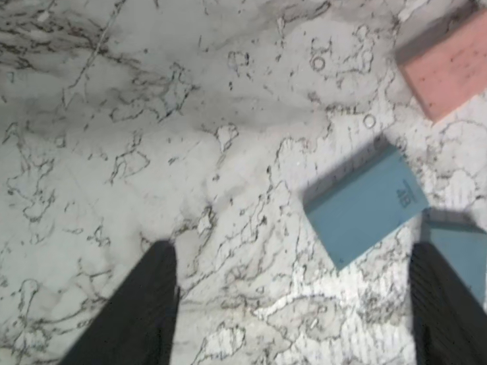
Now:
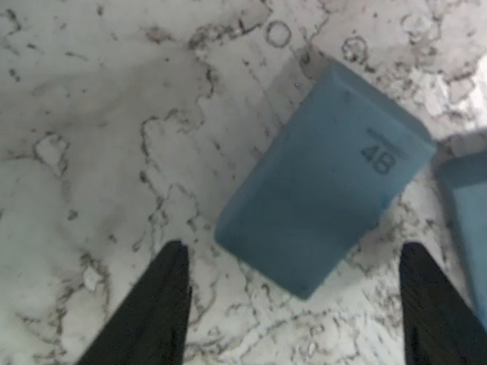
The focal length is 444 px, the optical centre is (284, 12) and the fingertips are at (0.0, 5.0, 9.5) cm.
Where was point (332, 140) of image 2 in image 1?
[383, 180]
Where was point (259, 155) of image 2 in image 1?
[337, 179]
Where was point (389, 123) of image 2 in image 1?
[412, 182]
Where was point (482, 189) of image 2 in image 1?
[444, 233]
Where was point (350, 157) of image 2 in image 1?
[391, 192]
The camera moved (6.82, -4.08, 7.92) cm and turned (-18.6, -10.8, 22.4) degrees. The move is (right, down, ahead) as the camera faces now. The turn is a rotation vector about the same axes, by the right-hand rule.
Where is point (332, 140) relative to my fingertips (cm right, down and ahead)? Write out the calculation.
In image 1: (383, 180)
Lens distortion: small
Corrected for the turn = (383, 180) rotated by (18.6, 10.8, -22.4) degrees = (498, -29)
Disparity in y = -29 - 140 = -169 px
Pixels from centre = -29 - 12 = -41 px
Depth = (focal length * move down - pixels from centre * move ahead) / disparity = (444 * (-4.08) - (-41) * 7.92) / (-169) = (-1811.52 - (-324.72)) / (-169) = -1486.8 / (-169) = 8.8 cm
Right of the camera = (x - centre x) * depth / focal length = (332 - 284) * 8.8 / 444 = 1.0 cm
Down from the camera = (y - centre y) * depth / focal length = (140 - 12) * 8.8 / 444 = 2.5 cm
From the fingertips = (right, down, depth) - fingertips = (1.0, 2.5, 8.8) - (0.0, 5.0, 9.5) = (1.0, -2.5, -0.7) cm
If I closed now, would that point be between the fingertips? no
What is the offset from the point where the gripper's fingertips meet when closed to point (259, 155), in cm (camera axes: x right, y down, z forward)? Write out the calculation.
In image 1: (337, 179)
Lens distortion: small
Corrected for the turn = (337, 179) rotated by (18.6, 10.8, -22.4) degrees = (451, -13)
Disparity in x = 451 - 259 = 192 px
Pixels from centre = 451 - 284 = 167 px
Depth = (focal length * move right - pixels from centre * move ahead) / disparity = (444 * 6.82 - 167 * 7.92) / 192 = (3028.08 - 1322.64) / 192 = 1705.44 / 192 = 8.9 cm
Right of the camera ~ -0.5 cm
Down from the camera ~ 2.7 cm
From the fingertips = (right, down, depth) - fingertips = (-0.5, 2.7, 8.9) - (0.0, 5.0, 9.5) = (-0.5, -2.3, -0.6) cm
If I closed now, would that point be between the fingertips? no
